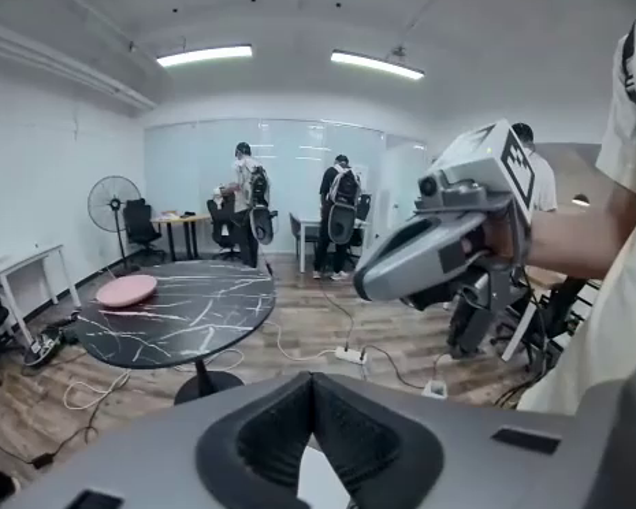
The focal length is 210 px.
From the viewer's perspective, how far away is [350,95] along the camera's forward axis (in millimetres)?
2984

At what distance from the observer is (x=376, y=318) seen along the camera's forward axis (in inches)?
72.32

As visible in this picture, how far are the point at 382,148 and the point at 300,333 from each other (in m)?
3.27

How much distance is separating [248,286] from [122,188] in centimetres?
306.4

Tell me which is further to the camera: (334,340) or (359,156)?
(359,156)

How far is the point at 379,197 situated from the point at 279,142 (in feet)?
6.30

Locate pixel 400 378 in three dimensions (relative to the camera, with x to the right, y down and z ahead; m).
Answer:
(0.547, 0.799, 1.165)

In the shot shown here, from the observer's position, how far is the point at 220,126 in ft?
9.37

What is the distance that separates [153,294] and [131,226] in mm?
2995

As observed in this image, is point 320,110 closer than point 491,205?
No

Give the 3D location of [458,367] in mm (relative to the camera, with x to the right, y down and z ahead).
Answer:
(1056, 810, 1234)

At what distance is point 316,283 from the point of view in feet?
8.12

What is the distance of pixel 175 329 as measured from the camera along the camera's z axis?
500 millimetres

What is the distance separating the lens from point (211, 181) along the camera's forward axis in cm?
308.7

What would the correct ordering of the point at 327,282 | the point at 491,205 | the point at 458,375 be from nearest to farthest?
the point at 491,205
the point at 458,375
the point at 327,282

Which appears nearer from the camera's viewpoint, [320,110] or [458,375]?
[458,375]

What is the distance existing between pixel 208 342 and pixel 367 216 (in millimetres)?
3125

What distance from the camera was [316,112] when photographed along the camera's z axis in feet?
9.90

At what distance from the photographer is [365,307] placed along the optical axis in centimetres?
202.6

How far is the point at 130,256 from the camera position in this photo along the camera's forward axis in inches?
107.71

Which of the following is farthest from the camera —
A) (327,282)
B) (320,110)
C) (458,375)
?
(320,110)

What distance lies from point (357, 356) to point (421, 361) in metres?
0.49

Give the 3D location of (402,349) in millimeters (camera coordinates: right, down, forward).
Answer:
(660, 720, 1429)
